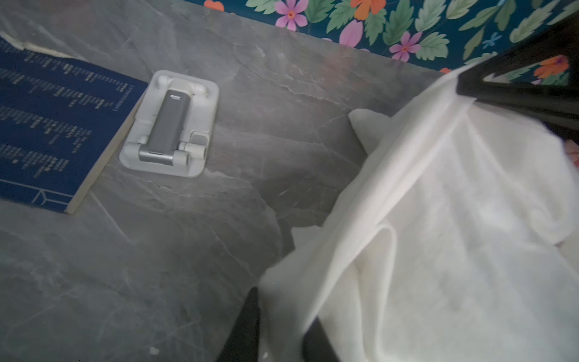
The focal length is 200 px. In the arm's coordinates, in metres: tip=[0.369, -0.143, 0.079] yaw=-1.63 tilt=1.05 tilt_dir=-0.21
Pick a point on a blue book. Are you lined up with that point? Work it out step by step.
Blue book: pixel (69, 103)
Spot straight below the gripper: (253, 308)
Gap right in the picture: about -0.169 m
Gap up in the picture: about 0.141 m
Picture right, in the arm's axes = (cos(yaw), sin(yaw)) = (cos(-1.63), sin(-1.63)) = (-0.059, -0.998)
Picture up, in the arm's axes = (-sin(yaw), cos(yaw)) = (0.998, -0.059)
Move = gap right * picture right + gap up * picture up = -0.169 * (-0.059, -0.998) + 0.141 * (0.998, -0.059) = (0.151, 0.160) m
Target = tip + move = (0.369, -0.143) + (0.151, 0.160) = (0.520, 0.017) m
Length of the move = sqrt(0.151^2 + 0.160^2) = 0.220 m
Lined up (within 0.02 m)? 0.220 >= 0.02, so no
